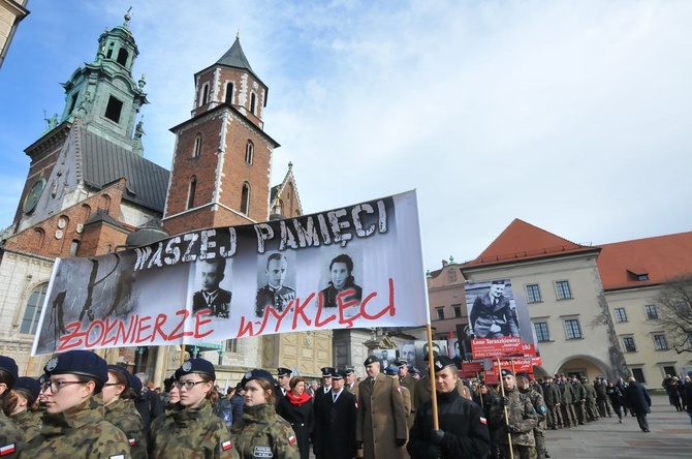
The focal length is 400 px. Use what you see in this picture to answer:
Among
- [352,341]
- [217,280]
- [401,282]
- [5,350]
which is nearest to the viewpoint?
[401,282]

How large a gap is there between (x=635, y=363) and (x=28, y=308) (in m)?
45.8

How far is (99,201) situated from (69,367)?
88.5 ft

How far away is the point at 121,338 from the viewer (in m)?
7.18

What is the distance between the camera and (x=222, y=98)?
92.5ft

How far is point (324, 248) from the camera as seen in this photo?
617cm

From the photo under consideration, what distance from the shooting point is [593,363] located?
105ft

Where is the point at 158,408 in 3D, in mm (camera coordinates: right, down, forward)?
(-3479, 3326, 7496)

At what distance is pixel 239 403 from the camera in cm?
899

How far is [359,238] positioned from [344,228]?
32cm

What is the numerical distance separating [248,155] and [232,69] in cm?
689

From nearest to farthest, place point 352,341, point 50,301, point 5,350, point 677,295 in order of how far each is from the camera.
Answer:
point 50,301 < point 5,350 < point 352,341 < point 677,295

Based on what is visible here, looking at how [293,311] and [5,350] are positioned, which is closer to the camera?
[293,311]

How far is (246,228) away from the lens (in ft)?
23.0

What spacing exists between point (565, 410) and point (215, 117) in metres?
25.0

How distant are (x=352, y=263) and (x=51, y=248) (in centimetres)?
2288

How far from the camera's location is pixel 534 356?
674 inches

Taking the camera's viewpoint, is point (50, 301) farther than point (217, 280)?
Yes

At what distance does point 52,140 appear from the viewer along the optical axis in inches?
1465

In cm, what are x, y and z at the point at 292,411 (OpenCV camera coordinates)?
(-86, 295, 653)

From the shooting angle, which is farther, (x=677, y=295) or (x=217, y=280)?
(x=677, y=295)

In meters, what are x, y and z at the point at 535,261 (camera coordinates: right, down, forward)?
(16.50, 2.74, 35.16)

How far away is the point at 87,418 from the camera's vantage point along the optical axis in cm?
230
